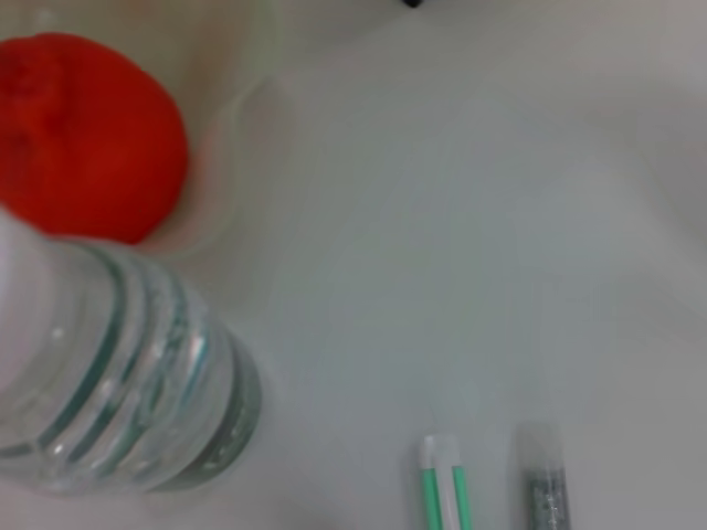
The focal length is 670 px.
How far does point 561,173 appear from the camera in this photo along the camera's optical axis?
0.929 feet

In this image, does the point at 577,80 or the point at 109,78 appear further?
the point at 577,80

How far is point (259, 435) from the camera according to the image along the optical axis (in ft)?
0.84

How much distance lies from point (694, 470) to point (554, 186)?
12.0 centimetres

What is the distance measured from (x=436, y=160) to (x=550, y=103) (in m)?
0.06

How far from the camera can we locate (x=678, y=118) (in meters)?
0.29

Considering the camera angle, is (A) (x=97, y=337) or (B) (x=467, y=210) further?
(B) (x=467, y=210)

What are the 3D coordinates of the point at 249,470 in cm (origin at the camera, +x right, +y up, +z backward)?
(-3.6, -7.6, -25.2)

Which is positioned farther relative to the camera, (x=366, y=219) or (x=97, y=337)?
(x=366, y=219)

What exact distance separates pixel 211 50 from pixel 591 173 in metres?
0.17

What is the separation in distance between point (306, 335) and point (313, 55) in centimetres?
12.9

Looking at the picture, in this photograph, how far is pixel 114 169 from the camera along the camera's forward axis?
0.24 m

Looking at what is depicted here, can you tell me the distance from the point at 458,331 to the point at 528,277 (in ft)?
0.12

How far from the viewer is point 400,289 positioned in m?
0.27

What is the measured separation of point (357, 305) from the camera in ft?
0.88

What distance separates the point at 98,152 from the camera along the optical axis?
9.43 inches

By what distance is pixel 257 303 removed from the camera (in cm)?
27.1

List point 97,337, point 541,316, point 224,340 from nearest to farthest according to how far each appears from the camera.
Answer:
point 97,337
point 224,340
point 541,316

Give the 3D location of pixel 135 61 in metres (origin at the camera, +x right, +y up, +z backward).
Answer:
(-0.094, 0.092, -0.302)

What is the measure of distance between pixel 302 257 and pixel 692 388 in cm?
15.7

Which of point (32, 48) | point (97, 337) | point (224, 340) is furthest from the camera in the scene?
point (32, 48)

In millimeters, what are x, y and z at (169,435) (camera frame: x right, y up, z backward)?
(-40, -38, -154)

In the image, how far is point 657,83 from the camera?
0.29 metres
